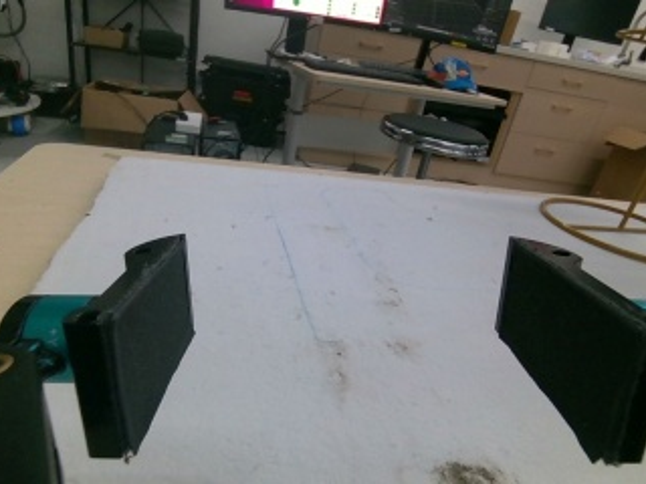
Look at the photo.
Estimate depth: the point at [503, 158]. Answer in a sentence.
The distance from the camera to the point at [503, 158] is 282 centimeters.

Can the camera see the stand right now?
Yep.

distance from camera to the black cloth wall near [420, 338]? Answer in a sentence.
I don't see a black cloth wall.

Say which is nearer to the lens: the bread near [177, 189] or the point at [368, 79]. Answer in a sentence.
This photo doesn't show any bread.

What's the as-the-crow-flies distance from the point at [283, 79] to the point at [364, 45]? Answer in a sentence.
The distance of the point at [283, 79] from the point at [364, 45] is about 49 centimeters.

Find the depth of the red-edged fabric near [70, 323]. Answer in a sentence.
The camera can't see the red-edged fabric from here.

